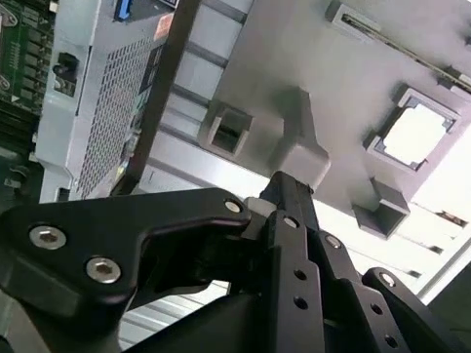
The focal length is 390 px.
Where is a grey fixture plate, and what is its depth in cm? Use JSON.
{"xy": [289, 48], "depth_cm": 32.1}
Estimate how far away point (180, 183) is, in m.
0.399
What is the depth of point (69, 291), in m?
0.064
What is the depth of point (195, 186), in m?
0.401
